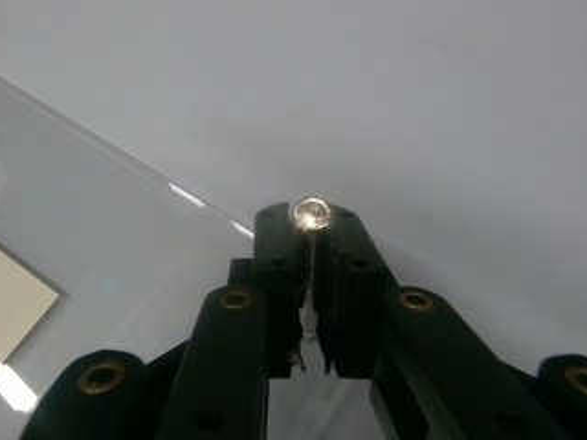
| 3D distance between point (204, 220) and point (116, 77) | 0.095 m |
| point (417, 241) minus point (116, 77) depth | -0.050 m |
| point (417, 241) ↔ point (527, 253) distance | 0.033 m |
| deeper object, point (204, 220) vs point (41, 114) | Point (41, 114) |
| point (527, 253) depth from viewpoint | 0.128 m |
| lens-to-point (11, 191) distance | 0.155 m |
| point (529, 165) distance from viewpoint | 0.144 m |
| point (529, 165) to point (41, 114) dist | 0.203 m |
